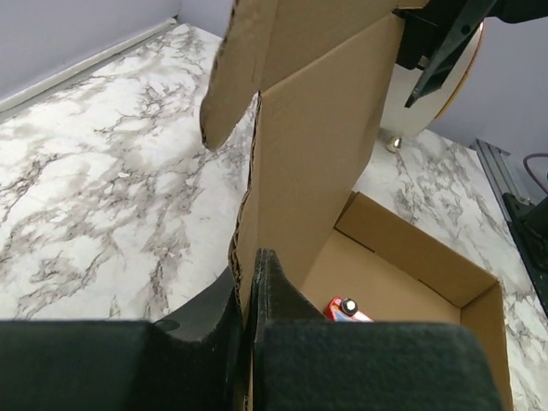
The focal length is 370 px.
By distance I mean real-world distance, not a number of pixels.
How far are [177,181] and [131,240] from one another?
0.337 ft

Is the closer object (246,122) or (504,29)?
(246,122)

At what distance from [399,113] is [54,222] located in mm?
517

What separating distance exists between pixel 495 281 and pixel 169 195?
368mm

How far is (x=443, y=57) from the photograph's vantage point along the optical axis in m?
0.333

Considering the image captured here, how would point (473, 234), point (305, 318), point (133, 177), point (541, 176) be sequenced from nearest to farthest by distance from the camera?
point (305, 318), point (133, 177), point (473, 234), point (541, 176)

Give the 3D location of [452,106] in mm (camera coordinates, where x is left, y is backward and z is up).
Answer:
(-404, -823, 224)

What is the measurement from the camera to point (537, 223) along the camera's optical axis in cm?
60.0

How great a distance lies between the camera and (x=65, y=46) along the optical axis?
509 mm

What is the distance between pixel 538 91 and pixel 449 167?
0.924 ft

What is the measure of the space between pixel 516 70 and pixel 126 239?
82.5 cm

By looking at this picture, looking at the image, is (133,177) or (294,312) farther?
(133,177)

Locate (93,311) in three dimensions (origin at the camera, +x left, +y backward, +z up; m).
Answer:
(0.142, -0.282, -0.083)

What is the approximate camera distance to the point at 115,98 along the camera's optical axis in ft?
1.634

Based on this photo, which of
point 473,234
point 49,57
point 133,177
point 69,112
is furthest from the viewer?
point 473,234

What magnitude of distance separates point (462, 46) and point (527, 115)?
0.596 metres

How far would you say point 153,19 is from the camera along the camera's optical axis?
28.65 inches

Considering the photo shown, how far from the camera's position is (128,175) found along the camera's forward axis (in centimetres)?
40.2

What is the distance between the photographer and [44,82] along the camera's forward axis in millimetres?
469

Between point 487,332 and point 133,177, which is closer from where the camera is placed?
point 487,332

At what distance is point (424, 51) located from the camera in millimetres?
374

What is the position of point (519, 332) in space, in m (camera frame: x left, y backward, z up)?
(-0.298, -0.435, -0.155)

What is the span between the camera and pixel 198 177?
43.9 cm
